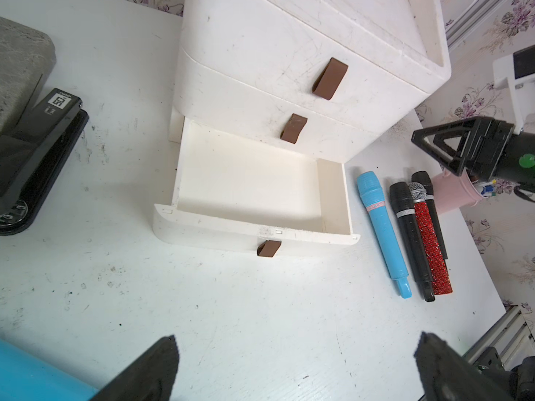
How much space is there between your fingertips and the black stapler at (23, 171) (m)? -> I estimate 0.290m.
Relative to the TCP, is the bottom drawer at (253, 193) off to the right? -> Nope
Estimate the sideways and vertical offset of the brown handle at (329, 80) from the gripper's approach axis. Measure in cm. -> The sideways and vertical offset from the gripper's axis to the brown handle at (329, 80) is 3.0cm right and 8.3cm up.
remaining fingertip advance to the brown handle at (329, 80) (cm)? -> Something like 20.8cm.
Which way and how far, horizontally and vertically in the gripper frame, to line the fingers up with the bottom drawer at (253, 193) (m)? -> It's 0.071m left and 0.067m down in the gripper's frame.
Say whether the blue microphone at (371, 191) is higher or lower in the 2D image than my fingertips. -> The blue microphone at (371, 191) is higher in the 2D image.
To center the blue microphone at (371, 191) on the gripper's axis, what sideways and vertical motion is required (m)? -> You'd move 0.140m right and 0.104m down.
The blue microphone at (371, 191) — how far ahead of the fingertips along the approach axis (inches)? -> 15.1in in the pointing direction.
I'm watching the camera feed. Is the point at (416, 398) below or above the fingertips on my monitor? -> In the image, the point at (416, 398) is below the fingertips.
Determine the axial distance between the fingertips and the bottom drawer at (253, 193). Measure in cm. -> The bottom drawer at (253, 193) is 29.0cm ahead.
